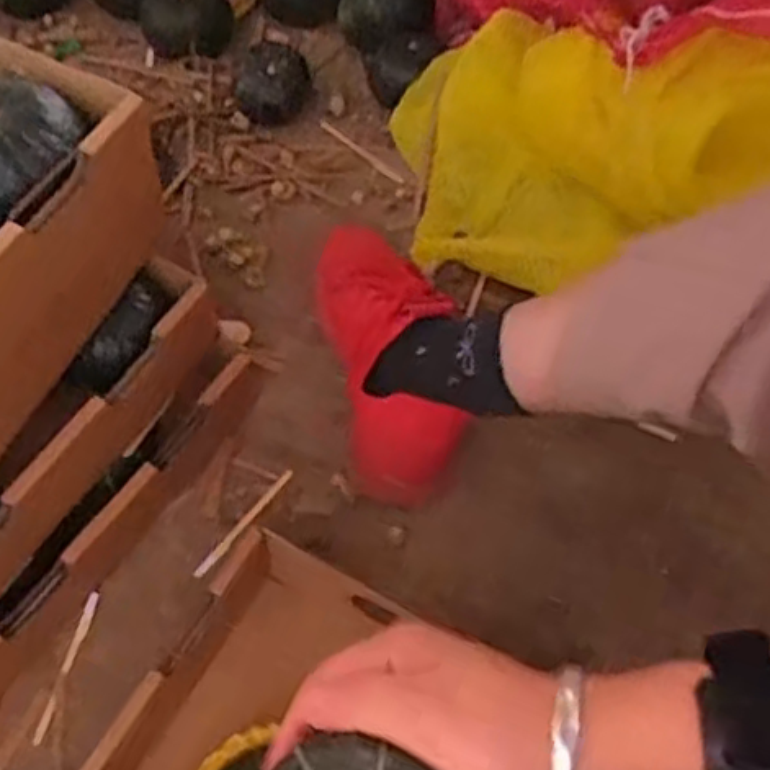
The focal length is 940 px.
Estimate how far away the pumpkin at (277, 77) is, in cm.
87.9
